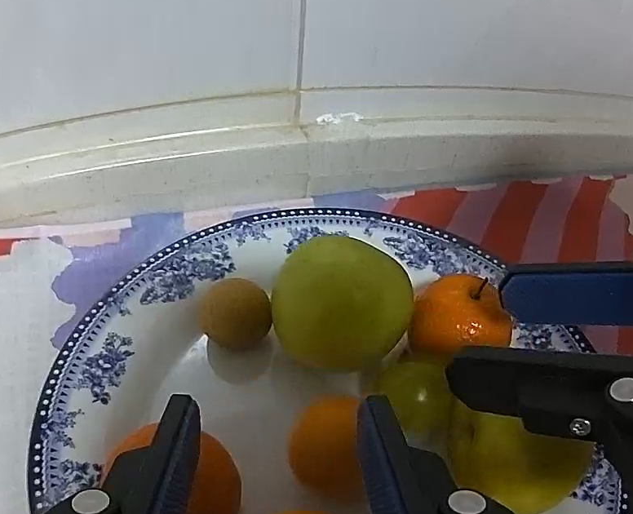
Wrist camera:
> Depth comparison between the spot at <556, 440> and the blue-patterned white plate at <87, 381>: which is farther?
blue-patterned white plate at <87, 381>
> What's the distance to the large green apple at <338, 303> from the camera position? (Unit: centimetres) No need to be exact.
16
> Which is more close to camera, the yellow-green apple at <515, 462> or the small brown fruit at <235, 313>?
yellow-green apple
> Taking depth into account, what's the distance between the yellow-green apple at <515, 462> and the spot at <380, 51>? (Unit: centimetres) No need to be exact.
18
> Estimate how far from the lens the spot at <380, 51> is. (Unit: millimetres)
218
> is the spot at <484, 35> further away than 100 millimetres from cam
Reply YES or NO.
YES
